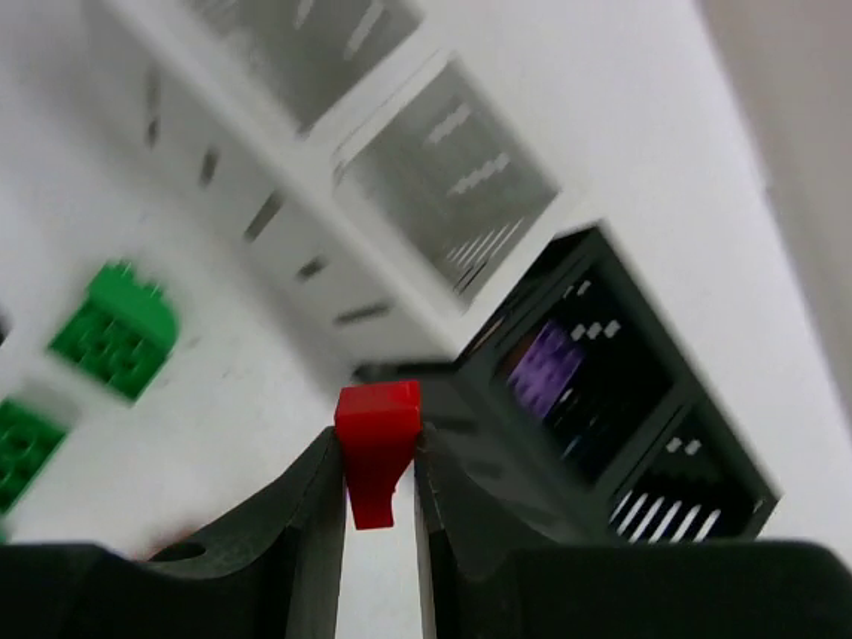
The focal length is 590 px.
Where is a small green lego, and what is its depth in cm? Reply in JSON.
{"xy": [119, 338], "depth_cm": 28.9}
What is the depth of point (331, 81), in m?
0.314
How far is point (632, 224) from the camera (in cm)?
45.5
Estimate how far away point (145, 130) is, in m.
0.268
